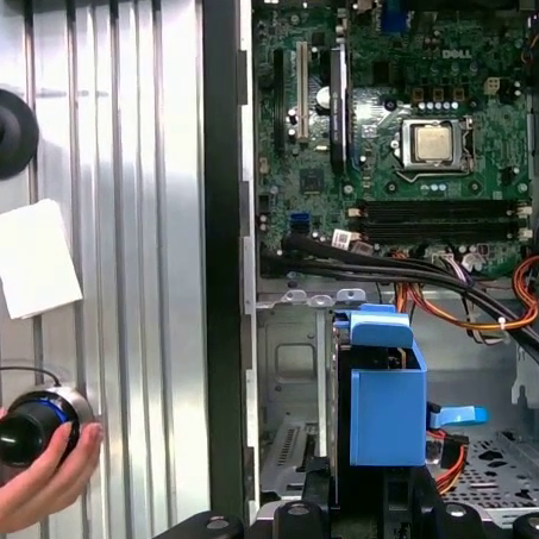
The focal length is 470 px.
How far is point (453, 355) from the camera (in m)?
0.437
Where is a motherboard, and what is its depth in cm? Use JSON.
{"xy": [392, 119], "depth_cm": 42.0}
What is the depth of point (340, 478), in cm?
12.6
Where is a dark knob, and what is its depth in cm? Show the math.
Pixel: (22, 434)
Opposite edges: (8, 414), (43, 449)
Apparent size = √((43 - 8)² + (449 - 414)²) = 49 px
Actual size ≈ 4.0 cm
Depth = focal length · actual size / apparent size = 470 · 4.0 / 49 = 38.4 cm
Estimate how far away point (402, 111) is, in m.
0.420
